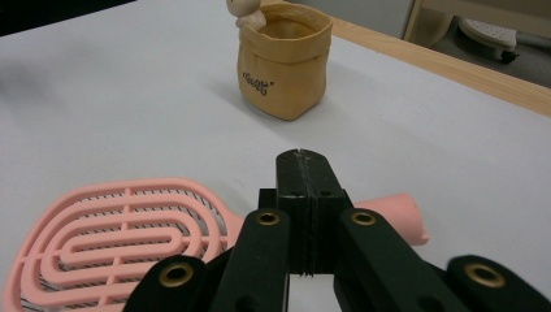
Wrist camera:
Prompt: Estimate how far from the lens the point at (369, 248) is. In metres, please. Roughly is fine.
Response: 0.06 m.

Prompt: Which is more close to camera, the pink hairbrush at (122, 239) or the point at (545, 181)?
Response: The pink hairbrush at (122, 239).

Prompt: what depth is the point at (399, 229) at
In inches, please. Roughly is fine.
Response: 6 in.

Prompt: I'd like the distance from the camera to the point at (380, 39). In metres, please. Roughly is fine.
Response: 0.41 m.

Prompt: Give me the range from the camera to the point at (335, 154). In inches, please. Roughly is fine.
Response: 9 in.

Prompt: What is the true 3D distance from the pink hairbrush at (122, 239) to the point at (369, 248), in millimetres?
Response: 132 mm.

